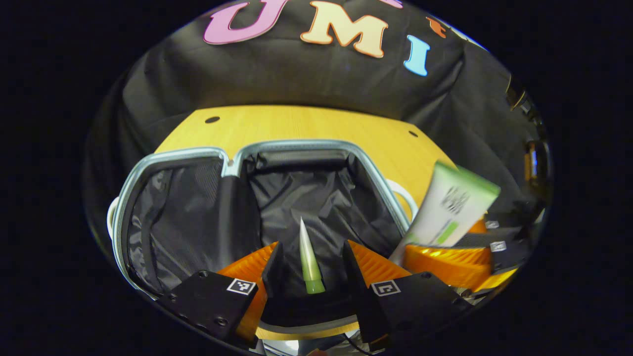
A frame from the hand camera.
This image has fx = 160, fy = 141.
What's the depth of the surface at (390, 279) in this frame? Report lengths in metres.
approx. 0.070 metres
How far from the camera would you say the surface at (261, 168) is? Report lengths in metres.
approx. 0.274 metres
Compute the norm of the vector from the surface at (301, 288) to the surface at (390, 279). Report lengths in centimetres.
approx. 14.7 centimetres
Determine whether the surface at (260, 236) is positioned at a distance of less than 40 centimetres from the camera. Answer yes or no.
yes
